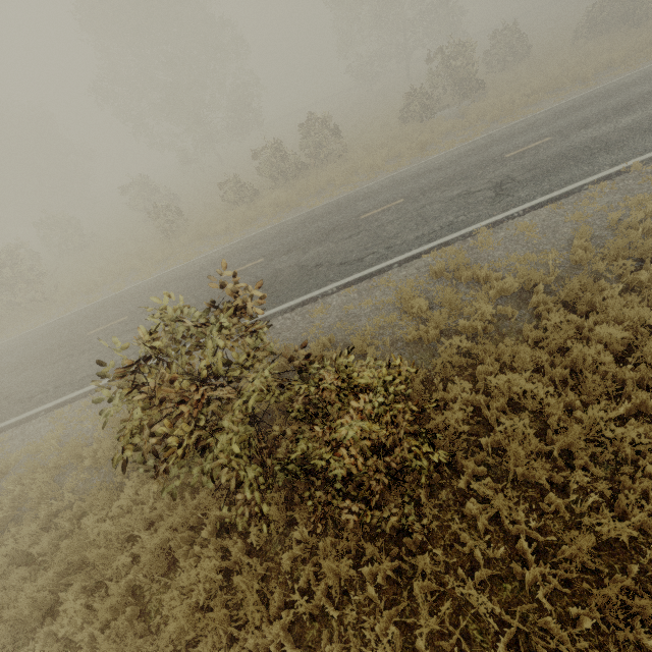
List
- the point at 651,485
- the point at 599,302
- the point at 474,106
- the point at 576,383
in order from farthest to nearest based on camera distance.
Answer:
the point at 474,106 → the point at 599,302 → the point at 576,383 → the point at 651,485

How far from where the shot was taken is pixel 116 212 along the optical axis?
113ft

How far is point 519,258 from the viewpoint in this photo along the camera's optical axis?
804cm

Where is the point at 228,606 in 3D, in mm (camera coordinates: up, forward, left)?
(-4137, 4805, 1434)

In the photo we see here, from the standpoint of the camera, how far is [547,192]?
9.65m

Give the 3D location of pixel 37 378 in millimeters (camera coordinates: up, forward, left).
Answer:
(-1860, 11555, 10237)

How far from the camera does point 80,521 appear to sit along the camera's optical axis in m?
6.48

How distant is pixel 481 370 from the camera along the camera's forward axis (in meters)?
6.14

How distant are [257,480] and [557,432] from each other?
500 cm

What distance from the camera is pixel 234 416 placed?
436 cm

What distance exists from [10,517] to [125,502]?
3.48m

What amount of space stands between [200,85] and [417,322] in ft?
109

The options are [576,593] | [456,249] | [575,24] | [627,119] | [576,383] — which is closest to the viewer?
[576,593]

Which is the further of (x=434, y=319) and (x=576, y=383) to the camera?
(x=434, y=319)

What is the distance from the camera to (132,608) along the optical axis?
5.05 meters

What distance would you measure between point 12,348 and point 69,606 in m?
14.3

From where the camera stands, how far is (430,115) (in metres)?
20.8

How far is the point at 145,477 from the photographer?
21.2ft

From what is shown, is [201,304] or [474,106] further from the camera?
[474,106]
